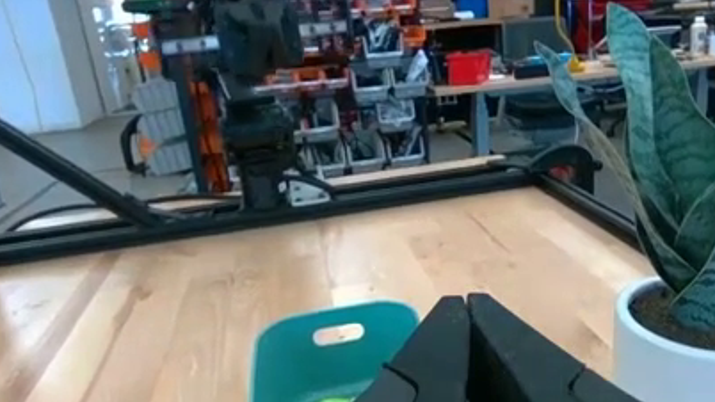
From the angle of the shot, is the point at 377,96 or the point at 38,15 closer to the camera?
the point at 377,96

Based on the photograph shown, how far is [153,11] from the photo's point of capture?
251.4 centimetres

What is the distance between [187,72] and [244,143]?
0.554 ft

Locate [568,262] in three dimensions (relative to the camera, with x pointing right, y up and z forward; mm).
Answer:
(203, -59, 536)

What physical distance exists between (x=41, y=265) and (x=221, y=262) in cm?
22.7

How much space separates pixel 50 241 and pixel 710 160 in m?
0.727

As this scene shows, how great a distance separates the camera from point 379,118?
235.5 centimetres

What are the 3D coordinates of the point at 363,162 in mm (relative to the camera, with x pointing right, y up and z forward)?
(31, 154, 2367)

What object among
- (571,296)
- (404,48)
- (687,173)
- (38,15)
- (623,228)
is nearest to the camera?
(687,173)

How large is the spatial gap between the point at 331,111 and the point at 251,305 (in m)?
1.885

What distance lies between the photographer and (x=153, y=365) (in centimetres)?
46.3

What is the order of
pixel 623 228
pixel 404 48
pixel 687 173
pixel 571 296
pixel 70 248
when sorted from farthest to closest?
1. pixel 404 48
2. pixel 70 248
3. pixel 623 228
4. pixel 571 296
5. pixel 687 173

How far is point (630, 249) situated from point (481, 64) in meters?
2.048

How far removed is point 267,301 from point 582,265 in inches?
11.74

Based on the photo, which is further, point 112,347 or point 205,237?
point 205,237

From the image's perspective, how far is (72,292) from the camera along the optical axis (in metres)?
0.618

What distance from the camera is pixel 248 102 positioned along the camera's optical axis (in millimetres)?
699

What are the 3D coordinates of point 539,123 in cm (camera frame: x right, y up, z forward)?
(99.0, 41.7, 305.7)

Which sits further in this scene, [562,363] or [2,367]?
[2,367]

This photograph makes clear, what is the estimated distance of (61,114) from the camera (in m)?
5.142

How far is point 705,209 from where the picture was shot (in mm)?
262

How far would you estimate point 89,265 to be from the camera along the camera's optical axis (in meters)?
0.685

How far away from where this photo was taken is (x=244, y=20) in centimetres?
50.7
